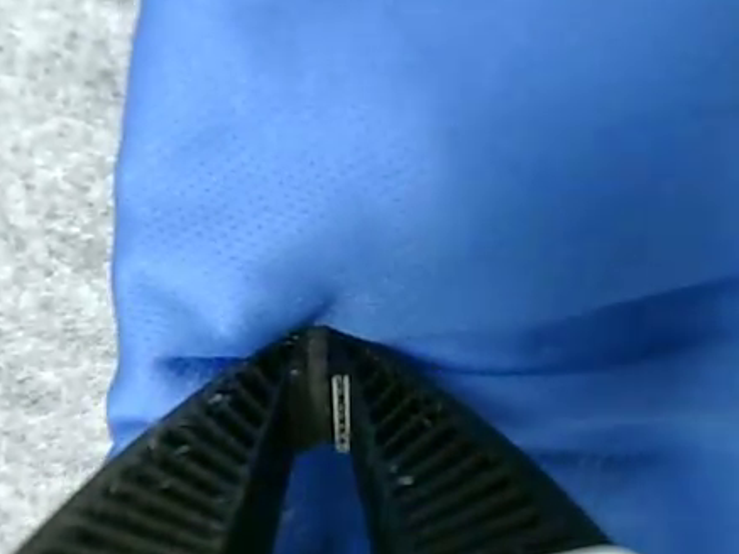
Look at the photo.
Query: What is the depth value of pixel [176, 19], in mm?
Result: Depth: 99 millimetres.
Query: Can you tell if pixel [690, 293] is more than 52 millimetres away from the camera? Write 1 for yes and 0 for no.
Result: 1
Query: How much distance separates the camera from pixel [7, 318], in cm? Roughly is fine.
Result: Roughly 14 centimetres from the viewpoint.
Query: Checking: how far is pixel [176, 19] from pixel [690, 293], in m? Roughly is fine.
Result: Just about 0.08 metres.
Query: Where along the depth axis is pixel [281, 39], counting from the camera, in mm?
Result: Roughly 99 millimetres.
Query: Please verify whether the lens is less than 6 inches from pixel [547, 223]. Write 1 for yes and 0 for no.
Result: 1
